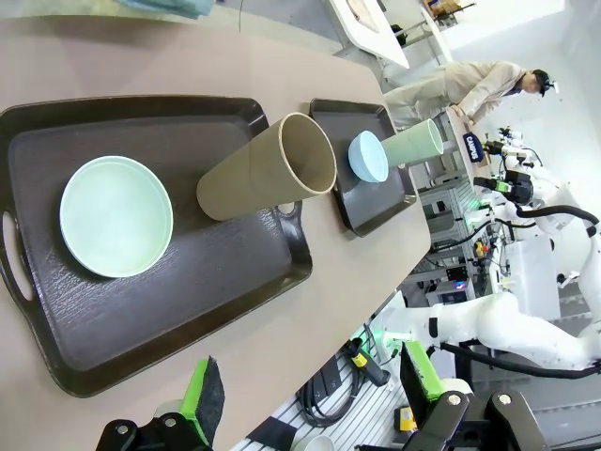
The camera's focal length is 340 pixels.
Measured point to point, the surface at <267, 286> and the mint bowl @ <116, 229> are 24.5 cm apart.
Measured point to point, the surface at <232, 299> and the surface at <415, 142> are 52.5 cm apart.
Measured point to point, the surface at <37, 346> and the surface at <87, 120> are 24.6 cm apart.
Measured point to point, the surface at <100, 16> and the surface at <137, 128> are 18.3 cm apart.
Compared with the mint bowl @ <116, 229>, the surface at <137, 128> is farther from the lens by 5.4 cm.
Of the surface at <415, 142> and the surface at <232, 299>, the one with the larger depth is the surface at <415, 142>.
Seen from the camera, of the surface at <37, 346> and the surface at <87, 120> the further one is the surface at <87, 120>.
From where the picture was taken, the surface at <100, 16> is about 34.2 cm away.
